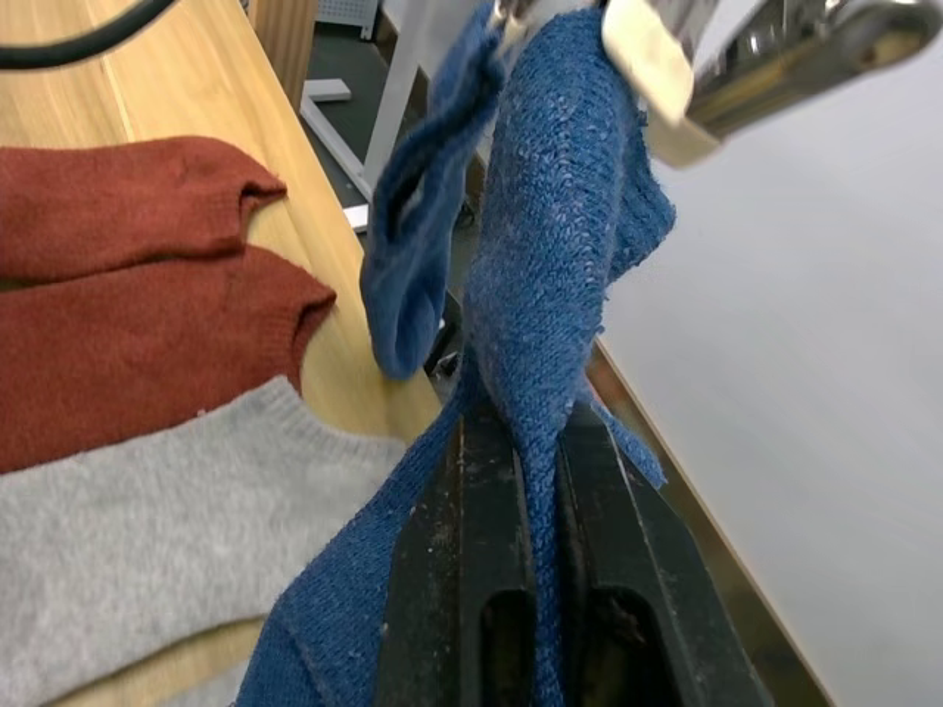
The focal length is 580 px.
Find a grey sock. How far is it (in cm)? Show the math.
Position in the image: (149, 541)
Opposite edges: (151, 435), (219, 624)
Size in the image = √((219 − 151)² + (624 − 435)²) = 201 px
Actual size ≈ 7.4 cm
Distance from the camera = focal length × actual size / size in the image = 580 × 7.4 / 201 = 21.4 cm
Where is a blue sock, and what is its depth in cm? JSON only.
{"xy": [420, 187], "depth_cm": 17.5}
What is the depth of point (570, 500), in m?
0.066
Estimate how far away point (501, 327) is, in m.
0.078
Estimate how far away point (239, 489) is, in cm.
21.7
